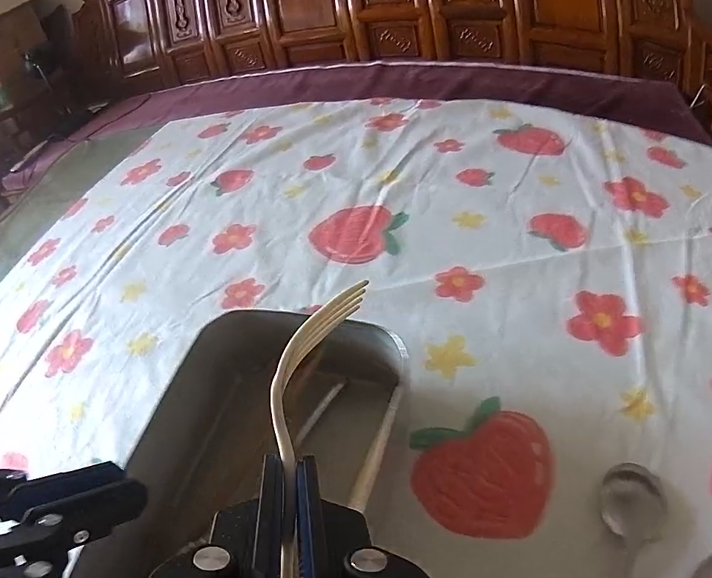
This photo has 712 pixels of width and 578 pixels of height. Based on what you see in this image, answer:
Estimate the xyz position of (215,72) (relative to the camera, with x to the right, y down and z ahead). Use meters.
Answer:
(-0.434, -0.743, 1.345)

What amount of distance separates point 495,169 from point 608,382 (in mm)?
251

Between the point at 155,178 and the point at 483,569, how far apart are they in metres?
0.579

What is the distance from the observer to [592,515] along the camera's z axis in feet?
0.624

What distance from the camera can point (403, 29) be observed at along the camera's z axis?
108.0cm

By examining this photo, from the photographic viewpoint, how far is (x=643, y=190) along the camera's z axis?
38.0 cm

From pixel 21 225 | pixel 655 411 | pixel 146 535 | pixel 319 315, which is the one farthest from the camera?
pixel 21 225

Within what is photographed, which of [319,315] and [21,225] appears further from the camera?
[21,225]

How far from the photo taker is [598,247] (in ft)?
1.079

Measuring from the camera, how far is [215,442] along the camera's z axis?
0.834 feet

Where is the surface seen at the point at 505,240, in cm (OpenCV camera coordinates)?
(12.0, -4.1, 34.9)

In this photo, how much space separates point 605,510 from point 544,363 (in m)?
0.099

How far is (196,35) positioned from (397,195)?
4.251ft

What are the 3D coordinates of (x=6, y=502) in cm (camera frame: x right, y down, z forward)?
(-13.2, 7.7, 11.9)

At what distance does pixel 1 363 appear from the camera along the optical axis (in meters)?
0.348

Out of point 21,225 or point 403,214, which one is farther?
point 21,225

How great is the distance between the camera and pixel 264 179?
48.4 cm

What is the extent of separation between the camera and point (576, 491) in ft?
0.661

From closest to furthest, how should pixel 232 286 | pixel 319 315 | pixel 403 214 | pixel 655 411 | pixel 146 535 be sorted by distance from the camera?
pixel 319 315 < pixel 146 535 < pixel 655 411 < pixel 232 286 < pixel 403 214

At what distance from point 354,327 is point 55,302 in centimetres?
35.3

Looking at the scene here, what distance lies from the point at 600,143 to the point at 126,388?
0.541m

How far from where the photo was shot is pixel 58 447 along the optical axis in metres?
0.266

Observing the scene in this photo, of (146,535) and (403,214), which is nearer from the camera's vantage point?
(146,535)
